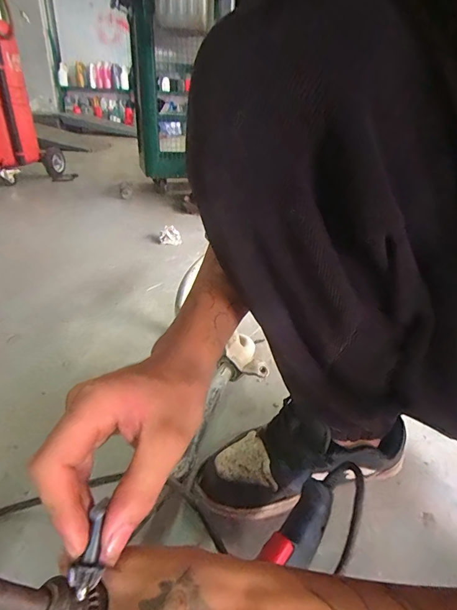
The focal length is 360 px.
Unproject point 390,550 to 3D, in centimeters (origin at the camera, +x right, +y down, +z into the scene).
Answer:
(17.7, 26.8, 39.3)

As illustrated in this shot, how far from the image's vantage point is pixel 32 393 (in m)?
0.574

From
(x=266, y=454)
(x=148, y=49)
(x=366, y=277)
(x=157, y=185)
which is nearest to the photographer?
(x=366, y=277)

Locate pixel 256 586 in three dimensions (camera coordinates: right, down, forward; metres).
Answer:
(0.013, 0.135, 0.173)

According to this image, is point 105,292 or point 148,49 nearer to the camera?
point 105,292

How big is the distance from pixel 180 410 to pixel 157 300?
66.2 cm

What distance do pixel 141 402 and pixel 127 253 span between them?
0.994 meters

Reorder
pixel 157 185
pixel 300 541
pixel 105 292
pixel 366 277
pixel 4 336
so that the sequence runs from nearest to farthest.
pixel 366 277, pixel 300 541, pixel 4 336, pixel 105 292, pixel 157 185

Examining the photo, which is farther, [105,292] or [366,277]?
[105,292]

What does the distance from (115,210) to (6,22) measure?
1241 millimetres

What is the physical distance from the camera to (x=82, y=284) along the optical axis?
918mm

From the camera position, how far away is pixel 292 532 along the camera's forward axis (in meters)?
0.333

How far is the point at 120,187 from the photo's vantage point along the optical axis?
1.702m

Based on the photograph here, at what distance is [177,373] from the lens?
0.229 metres

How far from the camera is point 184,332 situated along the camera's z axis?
270mm

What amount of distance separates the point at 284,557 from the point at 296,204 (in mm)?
297

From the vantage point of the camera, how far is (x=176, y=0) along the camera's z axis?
123.8cm

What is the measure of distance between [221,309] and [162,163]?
1661mm

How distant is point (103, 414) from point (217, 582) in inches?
3.92

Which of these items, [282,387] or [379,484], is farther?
[282,387]

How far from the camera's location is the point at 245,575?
0.584 ft

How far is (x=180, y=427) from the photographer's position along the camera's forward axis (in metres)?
0.208

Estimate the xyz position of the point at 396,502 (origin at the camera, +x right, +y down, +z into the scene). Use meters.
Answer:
(0.207, 0.244, 0.443)
